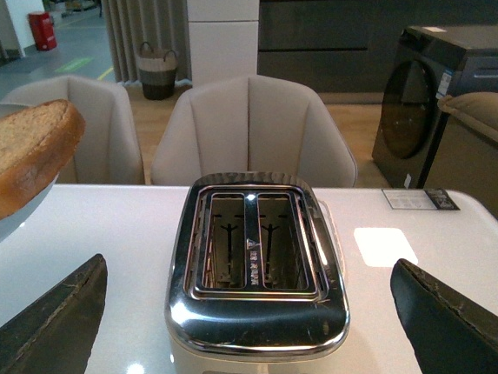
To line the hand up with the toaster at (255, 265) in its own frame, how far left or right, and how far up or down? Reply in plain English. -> It's 23 millimetres right and 145 millimetres down in the gripper's frame.
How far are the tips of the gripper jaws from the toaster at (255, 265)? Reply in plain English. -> 217 millimetres.
